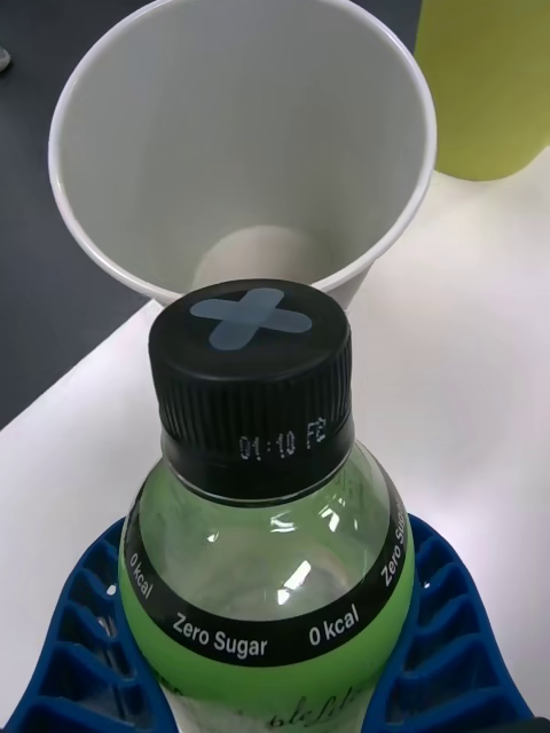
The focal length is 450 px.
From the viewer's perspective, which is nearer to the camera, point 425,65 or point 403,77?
point 403,77

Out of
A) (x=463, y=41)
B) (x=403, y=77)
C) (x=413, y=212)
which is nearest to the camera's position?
(x=413, y=212)

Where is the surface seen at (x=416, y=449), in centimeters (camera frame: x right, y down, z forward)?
(13.2, 7.4, 41.5)

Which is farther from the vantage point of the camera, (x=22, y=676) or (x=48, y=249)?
(x=48, y=249)

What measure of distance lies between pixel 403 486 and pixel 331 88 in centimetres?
32.5

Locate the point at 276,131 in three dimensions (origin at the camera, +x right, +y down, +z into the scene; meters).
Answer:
(0.003, -0.190, 0.358)

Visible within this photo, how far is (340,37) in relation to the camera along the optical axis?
0.269m

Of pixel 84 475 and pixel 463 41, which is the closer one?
pixel 463 41

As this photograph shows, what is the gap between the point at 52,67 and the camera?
1424 millimetres

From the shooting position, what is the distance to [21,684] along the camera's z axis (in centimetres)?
38.6

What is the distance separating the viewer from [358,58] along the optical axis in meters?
0.272

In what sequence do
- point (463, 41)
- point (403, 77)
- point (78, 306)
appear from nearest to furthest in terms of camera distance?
point (403, 77), point (463, 41), point (78, 306)

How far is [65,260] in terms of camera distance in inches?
50.45

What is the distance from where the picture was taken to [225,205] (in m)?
0.428

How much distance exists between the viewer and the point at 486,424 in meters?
0.418

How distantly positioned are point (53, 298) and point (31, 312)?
7.2 centimetres

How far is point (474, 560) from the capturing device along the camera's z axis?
1.284 ft

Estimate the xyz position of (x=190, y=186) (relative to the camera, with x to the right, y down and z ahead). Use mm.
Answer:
(-71, -156, 383)

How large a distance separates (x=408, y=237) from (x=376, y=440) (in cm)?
21.4

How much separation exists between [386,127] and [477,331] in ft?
0.770

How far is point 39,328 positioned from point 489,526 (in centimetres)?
122.6

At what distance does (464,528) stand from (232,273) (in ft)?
1.068

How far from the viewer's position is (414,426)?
0.420 metres
